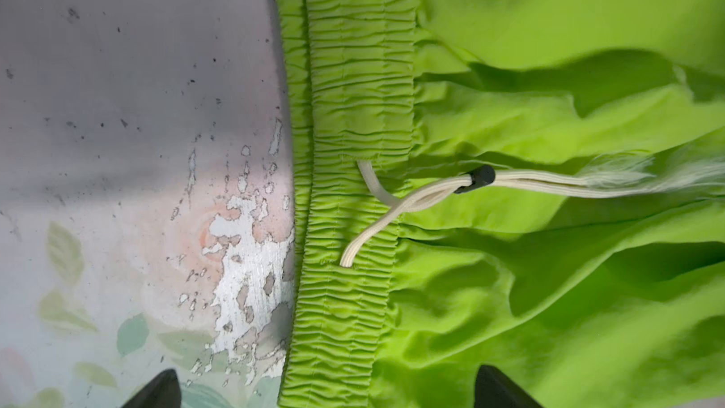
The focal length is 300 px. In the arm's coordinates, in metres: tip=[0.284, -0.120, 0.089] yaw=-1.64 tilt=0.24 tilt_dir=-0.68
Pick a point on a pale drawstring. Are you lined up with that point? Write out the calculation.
Pale drawstring: at (571, 184)
Where the gripper would land: (306, 278)
Offset right in the picture ~ 0.142 m
Offset up in the picture ~ 0.042 m
Picture right, in the arm's axes = (cos(yaw), sin(yaw)) = (cos(-1.64), sin(-1.64)) = (-0.069, -0.998)
Picture up, in the arm's axes = (-sin(yaw), cos(yaw)) = (0.998, -0.069)
Move = offset right * picture right + offset up * picture up = 0.142 * (-0.069, -0.998) + 0.042 * (0.998, -0.069) = (0.032, -0.145) m
Target = tip + move = (0.284, -0.120) + (0.032, -0.145) = (0.316, -0.265) m
Distance to move = sqrt(0.032**2 + (-0.145)**2) = 0.148 m
Lined up (within 0.02 m)? 0.148 >= 0.02, so no
